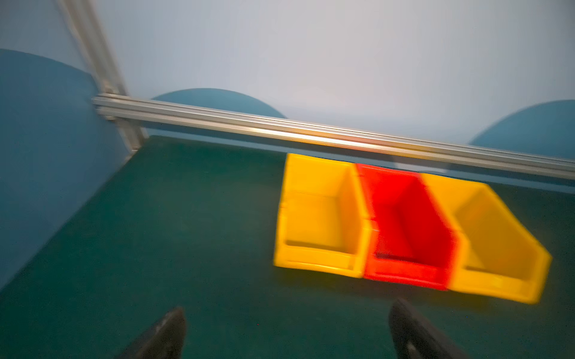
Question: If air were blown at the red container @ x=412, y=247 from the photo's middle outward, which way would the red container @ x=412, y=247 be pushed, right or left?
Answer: Right

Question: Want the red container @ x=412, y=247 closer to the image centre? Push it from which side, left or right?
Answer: Right

